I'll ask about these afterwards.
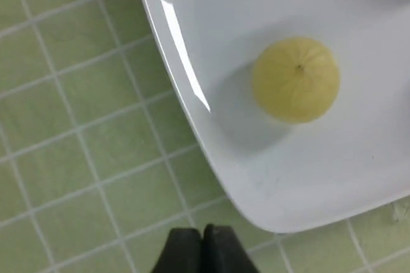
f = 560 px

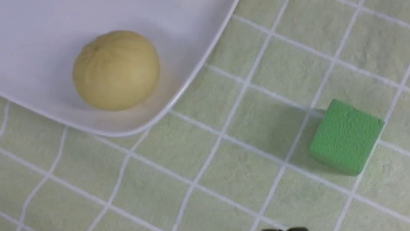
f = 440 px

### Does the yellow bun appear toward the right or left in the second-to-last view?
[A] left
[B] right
[B]

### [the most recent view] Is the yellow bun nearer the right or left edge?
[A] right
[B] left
[B]

